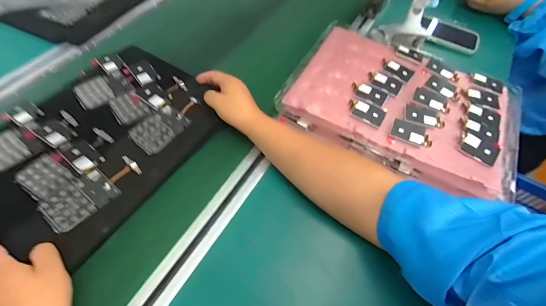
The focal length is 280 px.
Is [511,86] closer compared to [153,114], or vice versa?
[153,114]

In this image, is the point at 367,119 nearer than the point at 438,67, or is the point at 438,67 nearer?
the point at 367,119

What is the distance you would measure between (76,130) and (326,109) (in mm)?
374

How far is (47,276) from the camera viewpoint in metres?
0.29

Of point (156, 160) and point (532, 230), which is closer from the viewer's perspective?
point (532, 230)

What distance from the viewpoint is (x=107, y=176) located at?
0.38 metres

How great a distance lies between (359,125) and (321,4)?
378mm

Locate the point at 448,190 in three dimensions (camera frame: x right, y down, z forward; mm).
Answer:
(254, 54, 409)

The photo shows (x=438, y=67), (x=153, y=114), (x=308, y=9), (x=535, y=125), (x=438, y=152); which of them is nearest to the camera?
(x=438, y=152)

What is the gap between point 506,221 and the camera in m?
0.25

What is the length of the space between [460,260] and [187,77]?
45.8 centimetres

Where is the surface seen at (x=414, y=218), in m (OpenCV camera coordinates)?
(0.152, 0.070, 0.304)

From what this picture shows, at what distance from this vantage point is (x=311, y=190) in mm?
384

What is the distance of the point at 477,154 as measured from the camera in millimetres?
405

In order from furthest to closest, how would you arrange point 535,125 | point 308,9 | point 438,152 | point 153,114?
point 535,125 → point 308,9 → point 153,114 → point 438,152

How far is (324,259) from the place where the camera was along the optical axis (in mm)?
524

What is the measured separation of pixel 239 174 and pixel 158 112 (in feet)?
0.53

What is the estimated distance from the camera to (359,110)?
16.98 inches

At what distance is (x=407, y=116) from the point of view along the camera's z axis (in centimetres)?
43.5

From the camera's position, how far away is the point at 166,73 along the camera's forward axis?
490mm

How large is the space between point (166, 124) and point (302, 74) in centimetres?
23.2

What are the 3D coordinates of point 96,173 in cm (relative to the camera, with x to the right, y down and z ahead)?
(-24.0, 2.7, 38.4)
